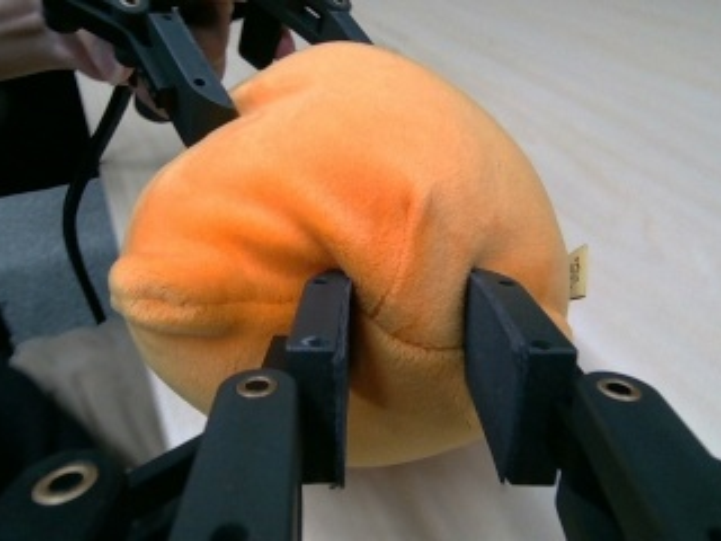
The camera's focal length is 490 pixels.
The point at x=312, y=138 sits 5 inches from the camera.
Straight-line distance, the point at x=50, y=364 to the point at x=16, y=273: 48 inches.
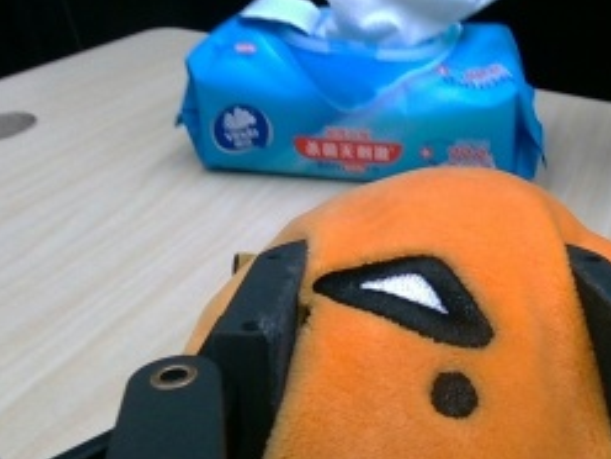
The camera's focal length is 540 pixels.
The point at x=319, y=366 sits 3 inches from the camera.
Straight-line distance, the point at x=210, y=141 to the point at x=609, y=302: 11 inches.
